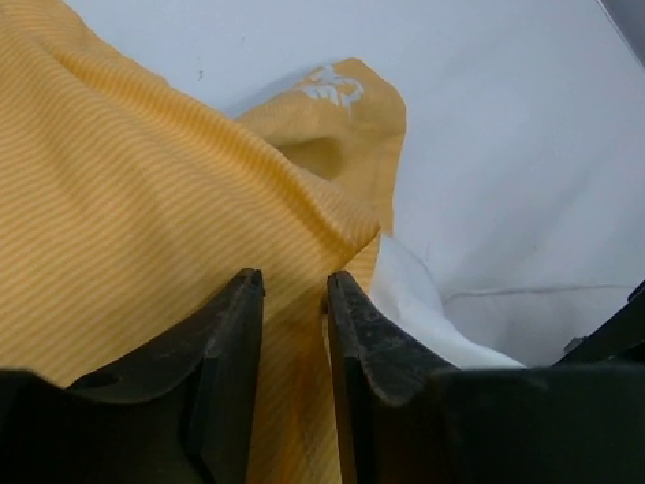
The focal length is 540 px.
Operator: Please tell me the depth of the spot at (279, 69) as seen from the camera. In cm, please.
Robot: ~39.5 cm
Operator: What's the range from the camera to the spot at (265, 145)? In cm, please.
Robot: ~17.0 cm
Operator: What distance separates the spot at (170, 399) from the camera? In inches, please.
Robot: ~2.5 in
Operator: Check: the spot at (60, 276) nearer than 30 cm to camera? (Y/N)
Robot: Y
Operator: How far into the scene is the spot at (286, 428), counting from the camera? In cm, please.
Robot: ~14.0 cm
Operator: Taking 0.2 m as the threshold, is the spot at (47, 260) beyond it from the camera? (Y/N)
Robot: N
